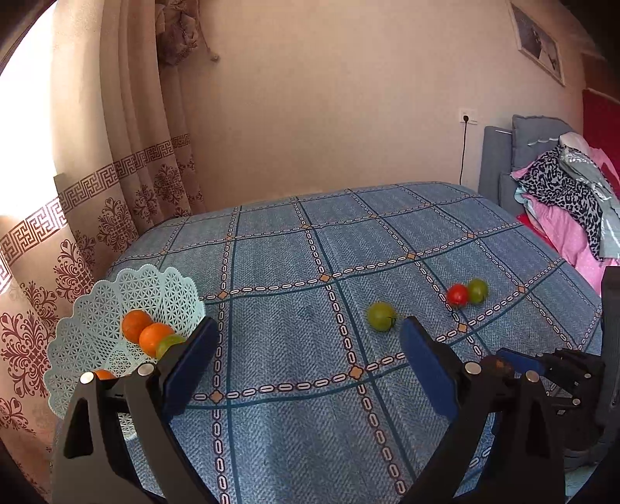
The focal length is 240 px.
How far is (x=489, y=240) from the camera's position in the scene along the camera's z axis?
30.9cm

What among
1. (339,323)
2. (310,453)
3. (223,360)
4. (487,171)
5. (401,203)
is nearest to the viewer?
(310,453)

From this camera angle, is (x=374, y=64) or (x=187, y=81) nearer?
(x=187, y=81)

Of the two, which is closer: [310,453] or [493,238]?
[310,453]

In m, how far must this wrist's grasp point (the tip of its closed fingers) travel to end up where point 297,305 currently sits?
0.13

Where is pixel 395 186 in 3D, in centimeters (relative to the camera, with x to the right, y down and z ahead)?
(21.0, -16.1, 52.9)

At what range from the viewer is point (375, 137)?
3.417 ft

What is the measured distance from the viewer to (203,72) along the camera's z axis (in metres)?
0.74

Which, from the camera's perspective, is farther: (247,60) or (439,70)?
(439,70)

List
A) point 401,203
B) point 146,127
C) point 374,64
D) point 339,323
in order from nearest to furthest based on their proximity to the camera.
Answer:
1. point 339,323
2. point 401,203
3. point 146,127
4. point 374,64

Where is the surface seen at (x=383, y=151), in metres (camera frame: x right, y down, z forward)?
(0.380, -0.516, 1.085)

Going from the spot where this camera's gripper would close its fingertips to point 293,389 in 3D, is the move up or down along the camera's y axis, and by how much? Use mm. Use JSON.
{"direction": "down", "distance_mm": 77}

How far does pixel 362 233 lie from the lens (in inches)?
14.24

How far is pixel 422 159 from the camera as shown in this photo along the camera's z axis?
113.0cm

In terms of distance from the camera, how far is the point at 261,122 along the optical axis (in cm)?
92.6

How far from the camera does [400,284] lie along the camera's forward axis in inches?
10.60

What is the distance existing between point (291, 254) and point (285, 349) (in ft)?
0.50

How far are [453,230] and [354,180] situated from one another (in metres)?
0.87

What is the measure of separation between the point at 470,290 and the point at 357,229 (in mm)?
202

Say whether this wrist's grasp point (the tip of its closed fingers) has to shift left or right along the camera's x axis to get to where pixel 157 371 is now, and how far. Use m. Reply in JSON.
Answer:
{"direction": "left", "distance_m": 0.053}

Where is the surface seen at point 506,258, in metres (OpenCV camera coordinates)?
(0.304, 0.006, 0.271)

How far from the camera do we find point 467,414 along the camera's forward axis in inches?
1.80

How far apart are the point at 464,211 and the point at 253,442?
0.48 meters

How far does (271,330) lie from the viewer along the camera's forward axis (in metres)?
0.23

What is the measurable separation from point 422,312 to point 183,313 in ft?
0.84

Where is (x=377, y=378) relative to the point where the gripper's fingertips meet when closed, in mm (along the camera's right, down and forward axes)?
(60, 73, 49)

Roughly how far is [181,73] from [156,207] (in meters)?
0.69
